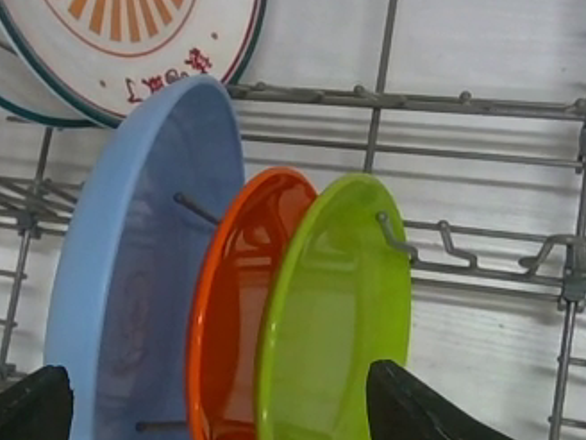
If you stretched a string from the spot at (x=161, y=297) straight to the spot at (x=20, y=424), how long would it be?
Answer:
7.7 inches
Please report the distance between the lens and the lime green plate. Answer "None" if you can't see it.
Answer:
12.2 inches
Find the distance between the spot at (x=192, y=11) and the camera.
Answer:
15.1 inches
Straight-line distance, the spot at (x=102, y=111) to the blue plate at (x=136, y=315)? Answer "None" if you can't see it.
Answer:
3.9 inches
